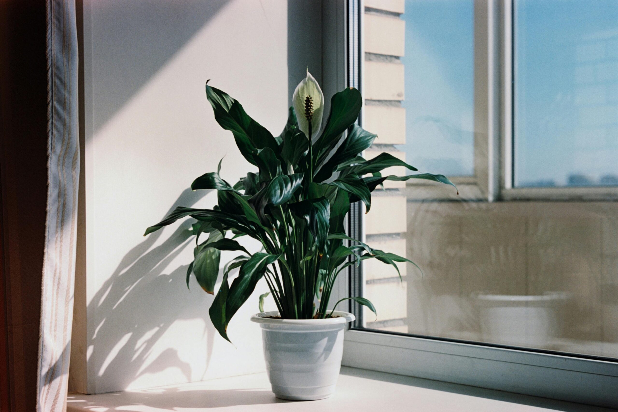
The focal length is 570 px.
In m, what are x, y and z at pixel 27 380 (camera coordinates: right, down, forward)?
(-0.57, 0.35, 1.14)

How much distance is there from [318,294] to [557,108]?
2.35 ft

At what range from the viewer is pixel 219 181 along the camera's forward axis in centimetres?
123

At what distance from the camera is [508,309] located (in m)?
1.37

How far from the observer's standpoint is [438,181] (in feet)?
3.97

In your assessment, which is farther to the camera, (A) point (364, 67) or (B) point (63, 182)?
(A) point (364, 67)

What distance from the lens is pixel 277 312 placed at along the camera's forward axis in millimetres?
1377

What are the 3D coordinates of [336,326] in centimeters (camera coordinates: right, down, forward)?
(6, 26, 124)

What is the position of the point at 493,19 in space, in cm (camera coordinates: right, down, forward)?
(46, -46, 140)

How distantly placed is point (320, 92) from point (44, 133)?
58cm

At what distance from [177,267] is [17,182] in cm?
43

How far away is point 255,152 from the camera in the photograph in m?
1.21

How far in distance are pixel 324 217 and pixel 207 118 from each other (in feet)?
1.80

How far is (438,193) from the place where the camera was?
1516 mm

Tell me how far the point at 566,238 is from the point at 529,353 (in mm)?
278

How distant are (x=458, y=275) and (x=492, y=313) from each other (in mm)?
126

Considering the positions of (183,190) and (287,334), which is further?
(183,190)

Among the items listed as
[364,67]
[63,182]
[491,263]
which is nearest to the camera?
[63,182]

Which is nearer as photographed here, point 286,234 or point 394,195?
point 286,234

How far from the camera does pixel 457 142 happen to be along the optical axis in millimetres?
1472

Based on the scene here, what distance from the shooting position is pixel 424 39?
60.9 inches

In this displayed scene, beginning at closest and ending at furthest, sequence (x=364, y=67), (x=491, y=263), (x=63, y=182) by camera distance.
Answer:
(x=63, y=182)
(x=491, y=263)
(x=364, y=67)

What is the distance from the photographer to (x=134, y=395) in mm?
1309
